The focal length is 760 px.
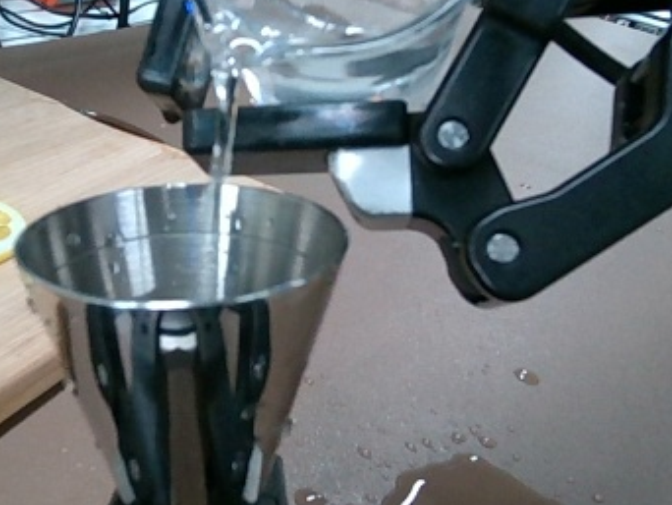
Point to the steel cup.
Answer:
(183, 291)

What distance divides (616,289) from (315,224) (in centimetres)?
35.7

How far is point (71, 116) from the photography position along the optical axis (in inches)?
16.81

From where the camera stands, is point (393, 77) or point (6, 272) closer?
point (393, 77)

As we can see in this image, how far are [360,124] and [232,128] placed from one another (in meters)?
0.023

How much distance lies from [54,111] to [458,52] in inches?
13.77

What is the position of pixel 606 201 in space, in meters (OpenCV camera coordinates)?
(0.046, -0.009, 0.137)

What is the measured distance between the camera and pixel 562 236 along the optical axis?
0.137m

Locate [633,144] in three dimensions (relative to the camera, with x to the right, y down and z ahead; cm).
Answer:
(5.1, -1.9, 13.7)

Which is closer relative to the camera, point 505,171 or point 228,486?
point 228,486

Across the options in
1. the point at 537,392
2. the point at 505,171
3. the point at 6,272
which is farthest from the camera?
the point at 505,171

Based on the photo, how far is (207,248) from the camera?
122 mm

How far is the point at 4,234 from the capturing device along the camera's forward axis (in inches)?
11.84

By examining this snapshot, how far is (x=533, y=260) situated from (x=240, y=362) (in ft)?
0.213

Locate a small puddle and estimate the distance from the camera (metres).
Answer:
(482, 504), 0.272 metres

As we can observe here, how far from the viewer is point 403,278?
39.3 centimetres

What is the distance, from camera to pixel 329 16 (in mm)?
135

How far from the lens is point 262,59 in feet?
0.435

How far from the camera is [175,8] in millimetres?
150
